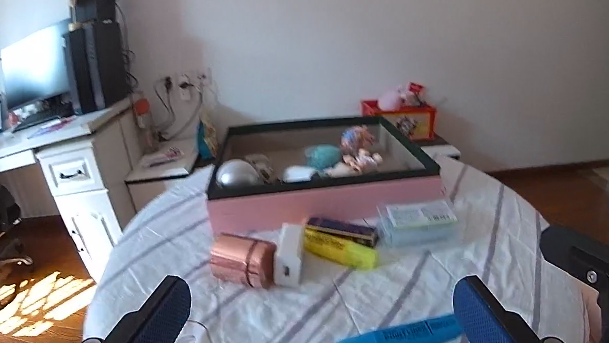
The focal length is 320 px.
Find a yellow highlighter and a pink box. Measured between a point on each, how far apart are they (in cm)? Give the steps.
Yellow highlighter: at (342, 251), depth ≈ 31.2 cm
Pink box: at (408, 176), depth ≈ 36.4 cm
Difference in the image plane ≈ 11.2 cm
Depth difference = 36.4 - 31.2 = 5.2 cm
Straight-line distance = sqrt(difference in the image plane^2 + depth difference^2) = sqrt(11.2^2 + 5.2^2) = 12.3 cm
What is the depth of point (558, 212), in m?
1.592
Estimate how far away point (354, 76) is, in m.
1.514
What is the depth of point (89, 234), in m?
1.064
